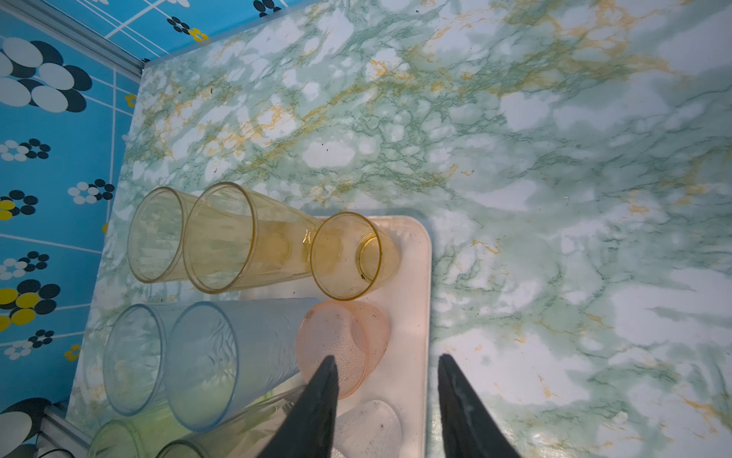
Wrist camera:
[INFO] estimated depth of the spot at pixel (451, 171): 285 mm.
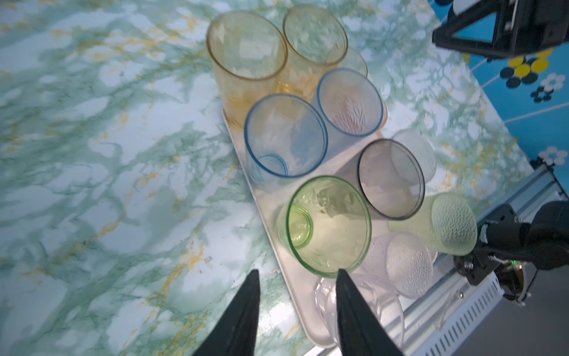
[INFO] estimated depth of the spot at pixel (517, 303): 376 mm.
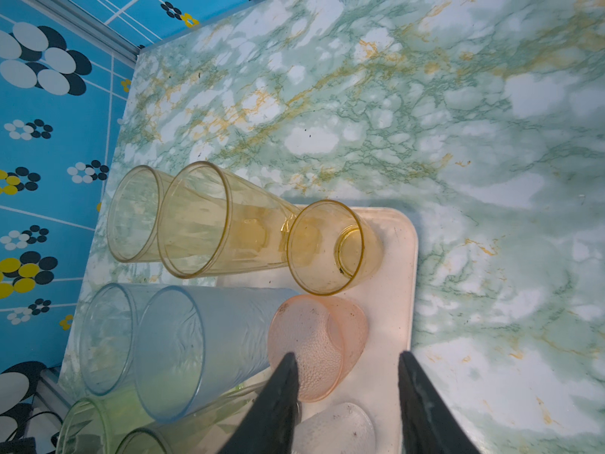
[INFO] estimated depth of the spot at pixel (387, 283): 247 mm.
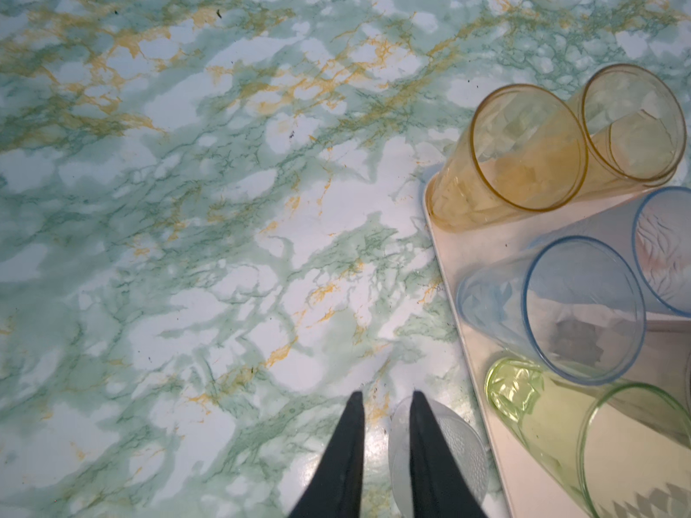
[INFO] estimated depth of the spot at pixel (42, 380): 303 mm.
